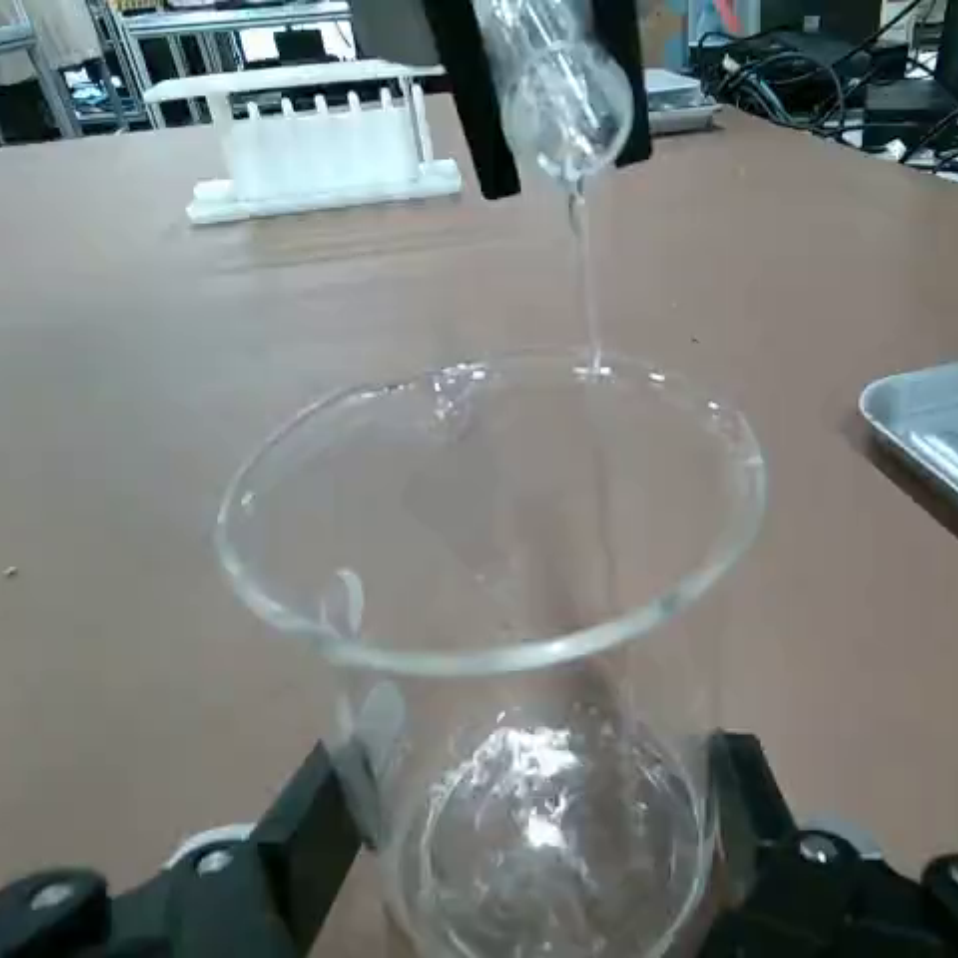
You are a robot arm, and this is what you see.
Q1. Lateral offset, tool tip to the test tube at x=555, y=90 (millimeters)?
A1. 2mm to the right

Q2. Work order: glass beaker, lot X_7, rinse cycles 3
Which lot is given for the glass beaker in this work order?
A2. The glass beaker's lot is X_7.

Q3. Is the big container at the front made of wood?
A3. No, it's clear glass.

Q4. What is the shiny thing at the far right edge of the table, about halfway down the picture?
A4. A metal tray

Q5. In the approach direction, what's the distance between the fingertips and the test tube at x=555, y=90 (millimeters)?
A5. 19mm

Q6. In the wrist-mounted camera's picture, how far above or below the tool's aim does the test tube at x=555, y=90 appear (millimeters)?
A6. 134mm up

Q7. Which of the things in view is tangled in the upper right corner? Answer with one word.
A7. Cables

